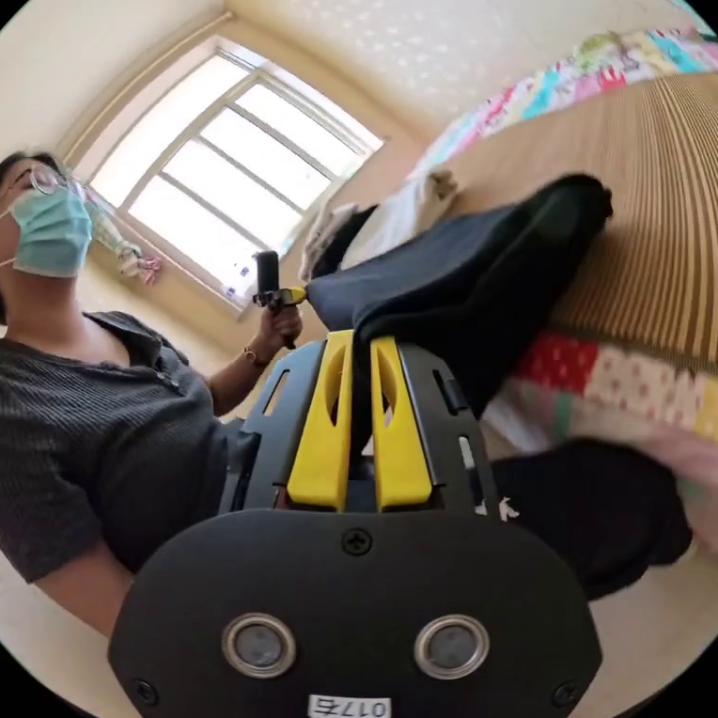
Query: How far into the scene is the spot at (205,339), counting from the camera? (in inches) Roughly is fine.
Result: Around 69 inches.
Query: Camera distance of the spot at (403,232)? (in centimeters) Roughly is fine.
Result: Around 58 centimeters.
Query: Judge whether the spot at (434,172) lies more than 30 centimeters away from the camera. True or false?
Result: True.
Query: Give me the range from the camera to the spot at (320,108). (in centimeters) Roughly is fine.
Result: Around 157 centimeters.
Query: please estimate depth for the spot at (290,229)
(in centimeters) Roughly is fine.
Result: Around 183 centimeters.
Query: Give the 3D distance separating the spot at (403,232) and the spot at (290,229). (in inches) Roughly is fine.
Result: Around 61 inches.
